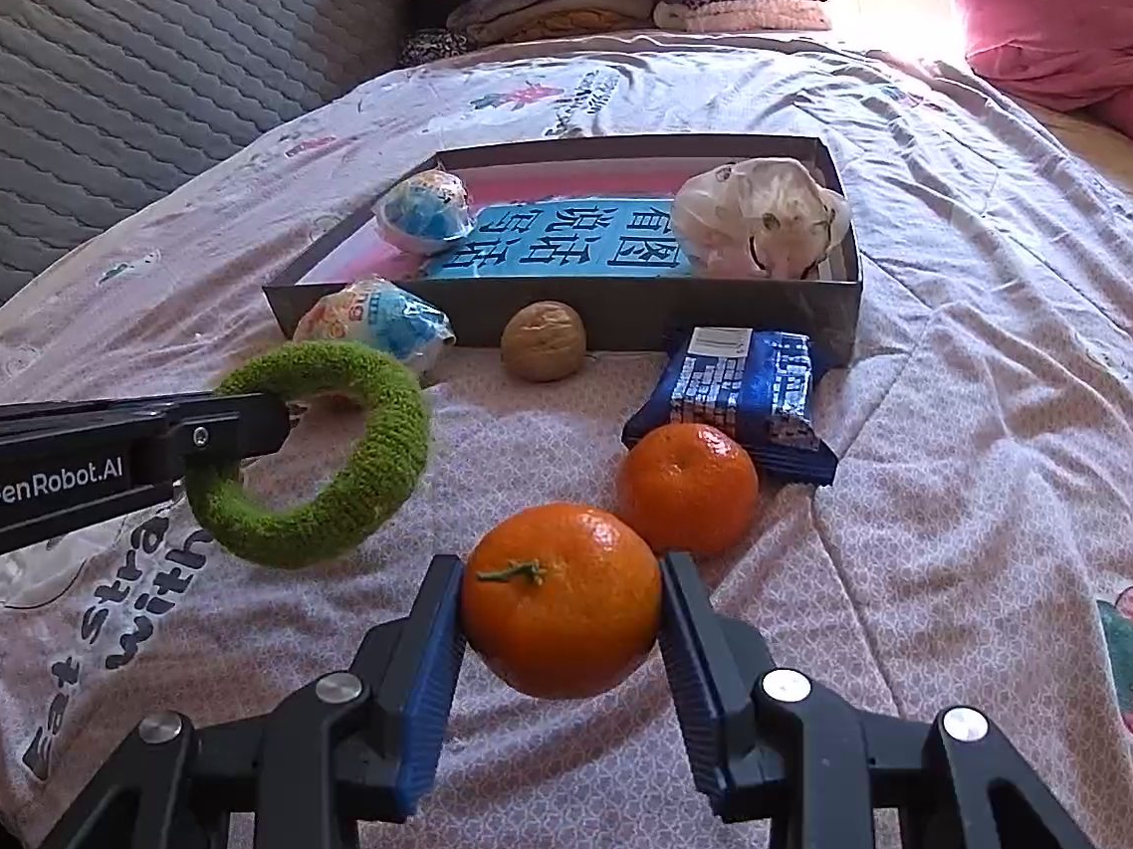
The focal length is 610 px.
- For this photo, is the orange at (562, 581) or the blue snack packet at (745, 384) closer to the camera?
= orange
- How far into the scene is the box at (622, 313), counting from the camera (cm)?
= 24.7
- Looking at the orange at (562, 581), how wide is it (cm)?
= 3.6
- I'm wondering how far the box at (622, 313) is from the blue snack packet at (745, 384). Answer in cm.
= 7.2
